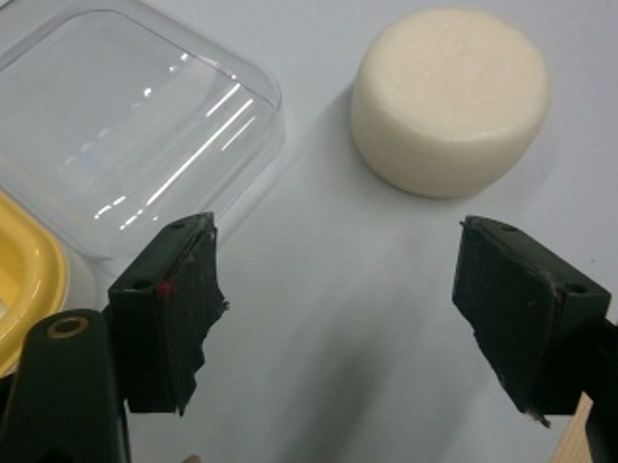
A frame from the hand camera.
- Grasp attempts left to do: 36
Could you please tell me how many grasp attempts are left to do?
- 36 grasp attempts
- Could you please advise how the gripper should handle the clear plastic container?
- Gently, without squeezing hard
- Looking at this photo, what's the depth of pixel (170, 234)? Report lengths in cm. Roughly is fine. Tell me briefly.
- 9 centimetres from the camera.
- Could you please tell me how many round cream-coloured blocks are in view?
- Just one
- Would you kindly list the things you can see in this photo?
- I can see a clear plastic container, a round cream-coloured object, part of a yellow rounded item and dark gripper fingers on a pale surface.
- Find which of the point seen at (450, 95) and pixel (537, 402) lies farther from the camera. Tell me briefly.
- Probably the point seen at (450, 95).
